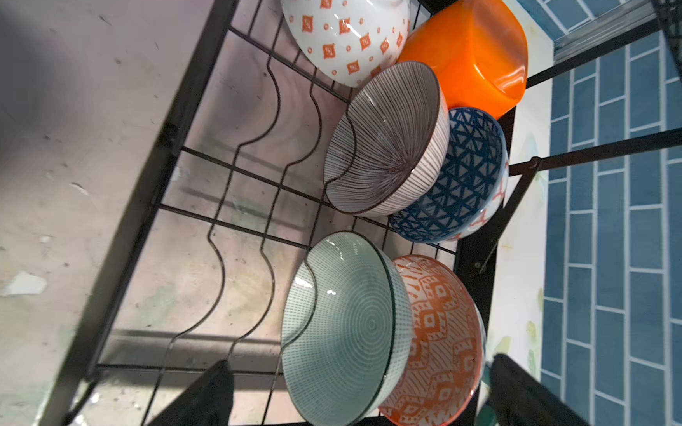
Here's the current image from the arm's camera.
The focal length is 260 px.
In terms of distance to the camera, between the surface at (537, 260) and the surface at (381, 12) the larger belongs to the surface at (537, 260).
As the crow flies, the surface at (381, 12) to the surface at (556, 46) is 22.0 in.
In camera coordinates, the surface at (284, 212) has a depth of 9.1 in.
